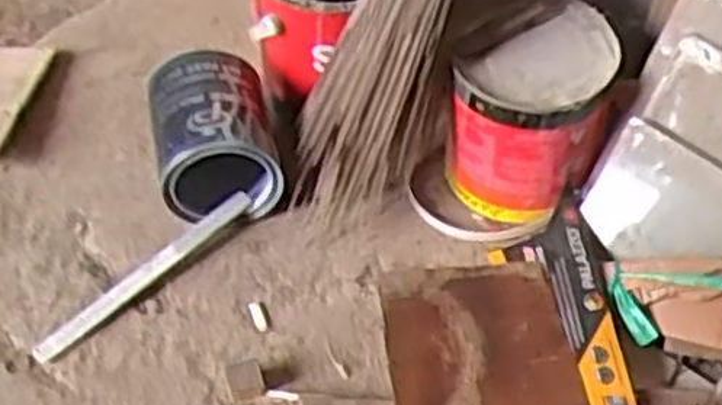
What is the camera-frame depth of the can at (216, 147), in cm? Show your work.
Opposite edges: (194, 50), (194, 223)
Real size across the view: about 16.1 cm
Size in pixels = 223 - 50 = 173 px
Focal length: about 990 px
Depth = focal length * real size / size in pixels = 990 * 16.1 / 173 = 92.1 cm
